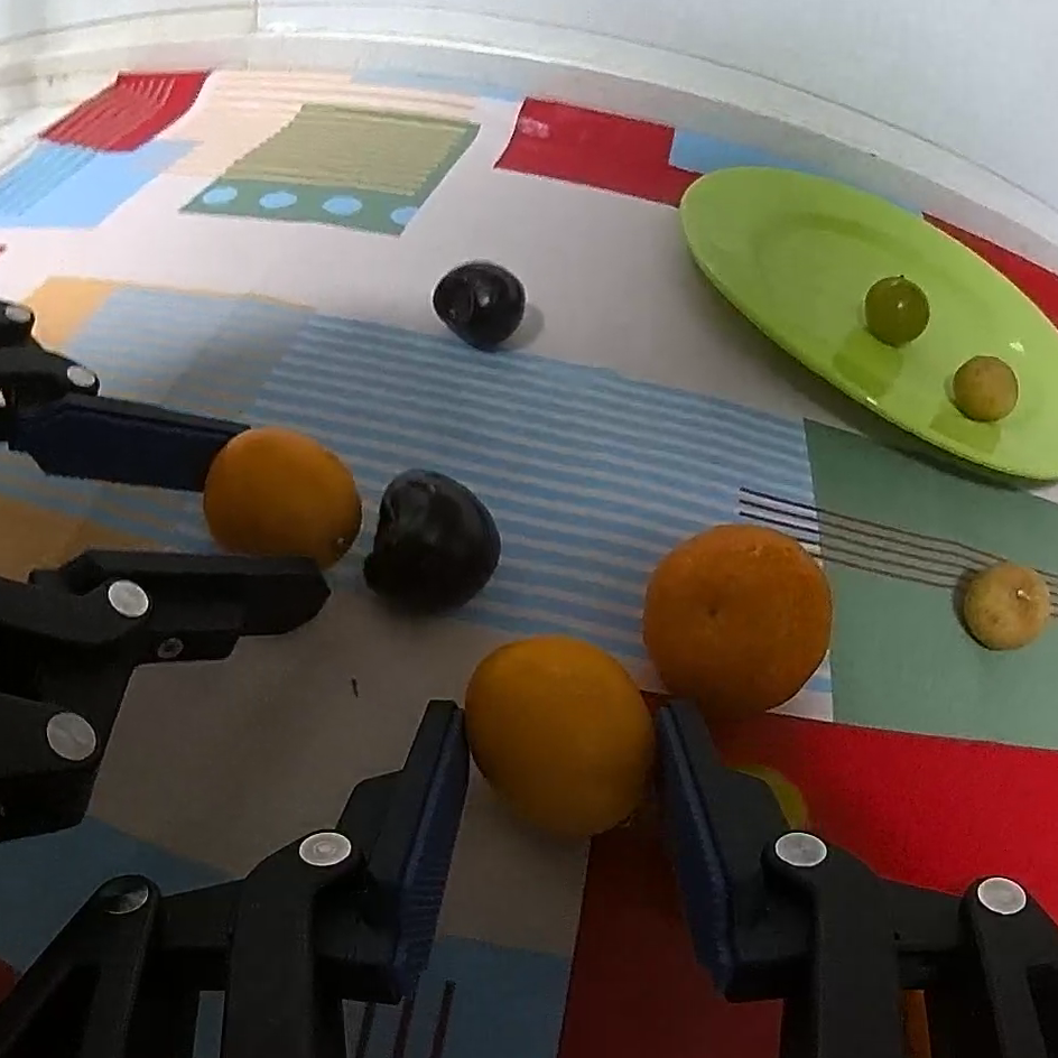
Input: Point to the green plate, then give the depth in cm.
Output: 797,256, 28.6 centimetres
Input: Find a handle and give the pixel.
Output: not in view
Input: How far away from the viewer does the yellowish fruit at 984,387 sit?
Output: 22.0 centimetres
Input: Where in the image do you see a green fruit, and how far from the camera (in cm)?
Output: 897,308, 24.3 centimetres
